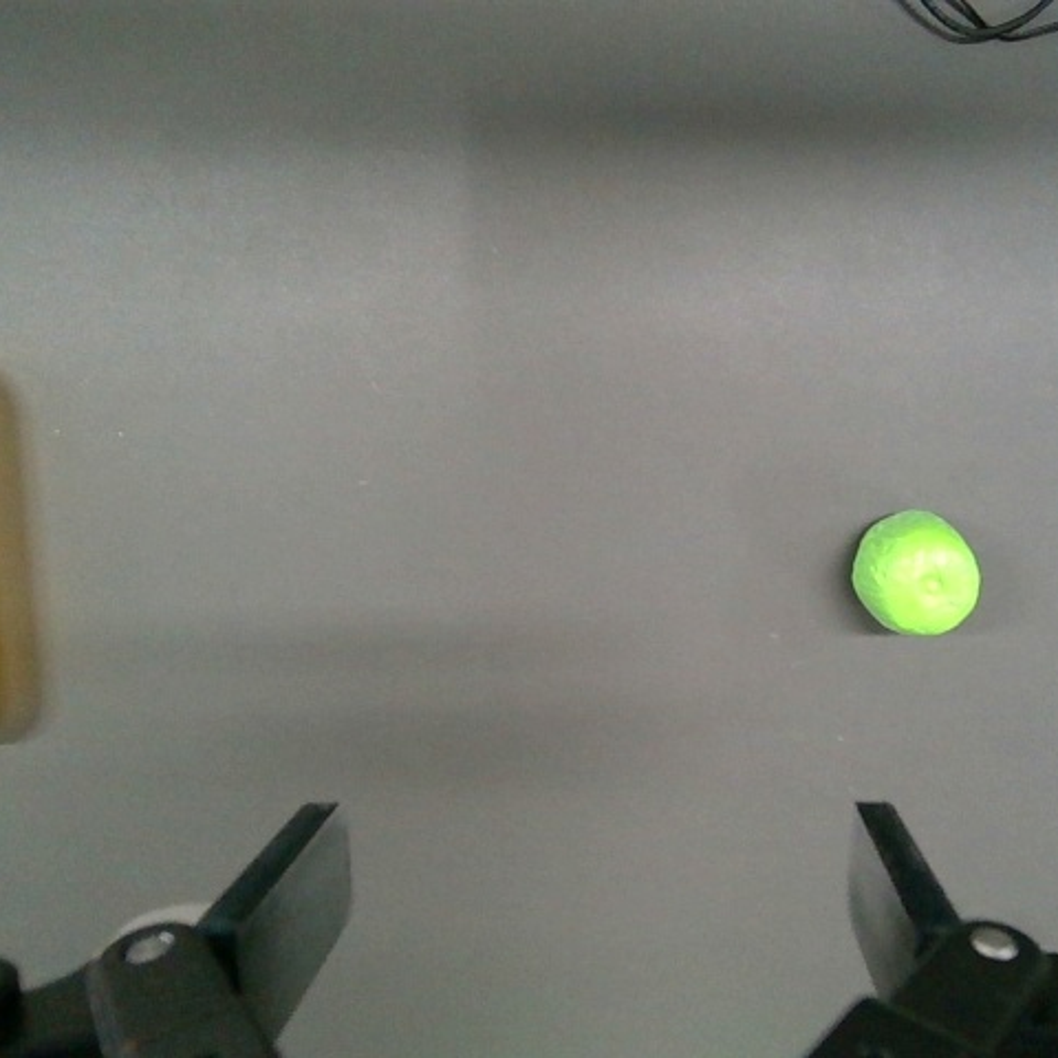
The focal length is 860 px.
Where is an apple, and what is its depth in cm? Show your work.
Location: (918, 576)
Opposite edges: (868, 528), (962, 621)
Size in the image = √((962 − 868)² + (621 − 528)²) = 132 px
Physical size ≈ 8.0 cm
Depth = focal length × physical size / size in the image = 860 × 8.0 / 132 = 52.1 cm
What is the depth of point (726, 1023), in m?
0.614
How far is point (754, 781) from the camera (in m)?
0.587
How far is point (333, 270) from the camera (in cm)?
54.2
